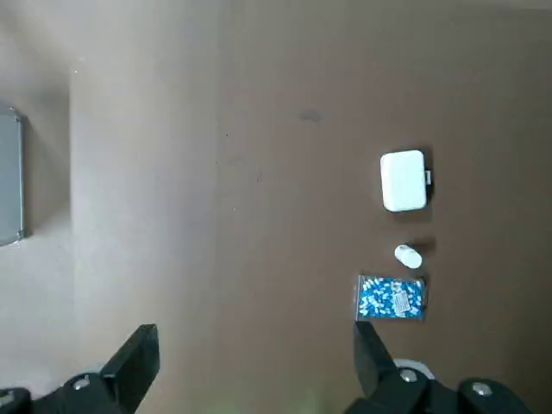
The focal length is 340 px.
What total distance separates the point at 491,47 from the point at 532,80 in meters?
0.102

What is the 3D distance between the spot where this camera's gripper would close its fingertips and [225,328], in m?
0.566

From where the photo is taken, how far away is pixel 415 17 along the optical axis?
1.994ft

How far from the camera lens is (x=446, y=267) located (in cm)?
67.0

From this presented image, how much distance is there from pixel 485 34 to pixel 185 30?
0.552 meters

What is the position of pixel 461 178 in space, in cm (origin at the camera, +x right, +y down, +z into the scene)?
(35.8, -5.9, 64.7)

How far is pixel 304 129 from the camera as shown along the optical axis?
24.85 inches

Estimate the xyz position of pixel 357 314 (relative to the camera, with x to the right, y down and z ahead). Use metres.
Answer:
(0.163, 0.215, 0.677)

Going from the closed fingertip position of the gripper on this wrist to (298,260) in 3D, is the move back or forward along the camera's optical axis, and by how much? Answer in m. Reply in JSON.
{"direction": "forward", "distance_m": 0.508}

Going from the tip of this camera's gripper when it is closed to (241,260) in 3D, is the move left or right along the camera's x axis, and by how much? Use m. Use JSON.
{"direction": "left", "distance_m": 0.063}

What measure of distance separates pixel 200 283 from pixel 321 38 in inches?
20.53

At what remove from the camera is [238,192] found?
2.115 feet

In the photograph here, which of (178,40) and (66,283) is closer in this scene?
(178,40)

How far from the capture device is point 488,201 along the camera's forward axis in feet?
2.145

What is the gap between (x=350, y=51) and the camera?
0.614 m

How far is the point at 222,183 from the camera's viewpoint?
25.27 inches

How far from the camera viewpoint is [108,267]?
66.1 cm

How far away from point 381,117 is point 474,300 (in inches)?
16.53

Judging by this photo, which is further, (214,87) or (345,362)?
(345,362)

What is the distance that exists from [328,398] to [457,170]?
21.16 inches

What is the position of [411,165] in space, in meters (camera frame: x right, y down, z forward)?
(0.246, -0.079, 0.609)

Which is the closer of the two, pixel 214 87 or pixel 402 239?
pixel 214 87

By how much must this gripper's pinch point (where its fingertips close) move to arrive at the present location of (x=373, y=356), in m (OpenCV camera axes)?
(0.040, -0.005, -0.046)

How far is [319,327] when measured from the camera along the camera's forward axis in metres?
0.683

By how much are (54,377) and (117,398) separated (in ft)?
2.527
